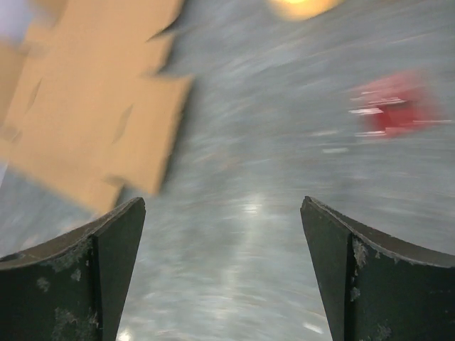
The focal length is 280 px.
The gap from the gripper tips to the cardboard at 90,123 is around 42.0 centimetres.
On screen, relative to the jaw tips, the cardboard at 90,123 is higher.
